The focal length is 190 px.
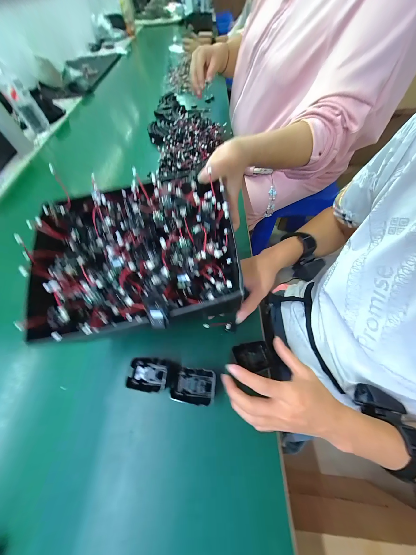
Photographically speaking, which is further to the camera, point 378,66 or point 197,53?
point 197,53

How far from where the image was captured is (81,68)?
1.18m

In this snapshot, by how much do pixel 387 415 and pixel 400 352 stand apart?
110 millimetres

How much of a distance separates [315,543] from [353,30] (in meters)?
1.05

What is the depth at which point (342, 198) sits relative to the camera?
31.7cm

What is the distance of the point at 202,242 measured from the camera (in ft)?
0.79

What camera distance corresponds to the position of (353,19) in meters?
0.34

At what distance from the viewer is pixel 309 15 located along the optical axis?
38.8 centimetres

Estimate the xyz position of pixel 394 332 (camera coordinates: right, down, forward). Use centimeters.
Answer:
(23.3, 6.8, 23.4)

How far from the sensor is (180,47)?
1.36m

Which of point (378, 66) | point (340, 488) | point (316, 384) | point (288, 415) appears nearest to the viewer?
point (288, 415)

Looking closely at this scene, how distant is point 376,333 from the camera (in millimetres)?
254

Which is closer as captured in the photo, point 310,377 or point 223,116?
point 310,377

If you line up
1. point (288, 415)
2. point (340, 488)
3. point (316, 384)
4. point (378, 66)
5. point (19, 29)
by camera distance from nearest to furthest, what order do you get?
point (288, 415)
point (316, 384)
point (378, 66)
point (340, 488)
point (19, 29)

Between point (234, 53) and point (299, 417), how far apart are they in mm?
904

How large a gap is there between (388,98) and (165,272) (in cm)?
56.0

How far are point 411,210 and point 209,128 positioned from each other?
54.2 centimetres

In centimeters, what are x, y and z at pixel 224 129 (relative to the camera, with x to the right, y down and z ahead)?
(5.0, -44.7, 56.4)

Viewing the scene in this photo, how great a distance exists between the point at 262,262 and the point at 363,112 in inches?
13.15

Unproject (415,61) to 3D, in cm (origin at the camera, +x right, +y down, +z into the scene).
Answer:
(40.6, -42.2, 36.5)

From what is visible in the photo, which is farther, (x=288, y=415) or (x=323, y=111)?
(x=323, y=111)

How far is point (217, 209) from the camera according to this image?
233 mm

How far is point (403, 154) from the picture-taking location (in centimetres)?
20.2
